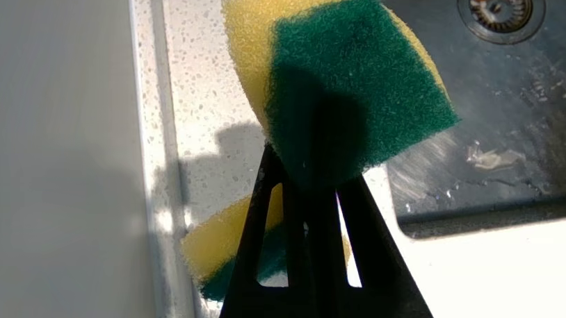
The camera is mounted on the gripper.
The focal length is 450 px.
- Distance of the point at (487, 144) from the lens?
1. 163.1 cm
2. 34.8 cm
3. 58.2 cm
4. 97.5 cm
- 3
- Checking: how far is the point at (480, 9) from my camera right now?
1. 62.9 cm
2. 32.8 cm
- 1
- Using depth, how far is the point at (412, 12) from the point at (535, 98)?
1. 51.0 cm
2. 19.7 cm
3. 31.7 cm
- 2
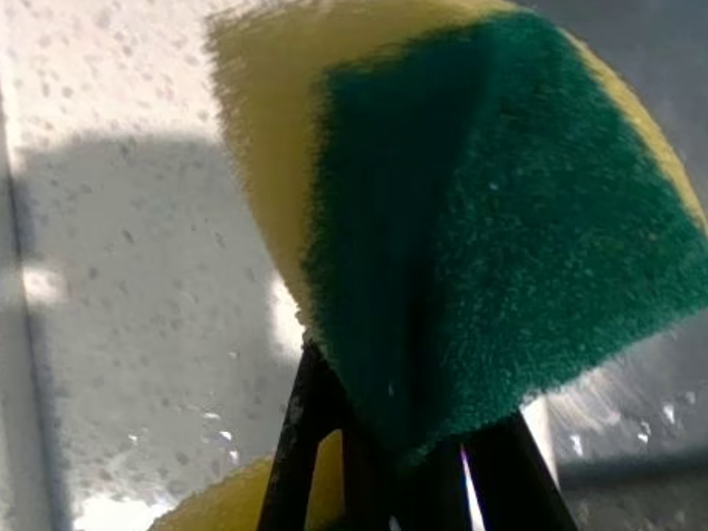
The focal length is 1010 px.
- Distance of the point at (688, 392) from the lens?
1. 26.7 cm
2. 54.7 cm
- 2
- Checking: how far is the point at (98, 78) from my camera right now?
1. 19.2 cm
2. 31.1 cm
- 2
- Using depth, how far is the point at (168, 315) from the point at (194, 78)?
1. 13.3 cm
2. 24.3 cm
3. 7.3 cm
4. 4.0 cm
- 3
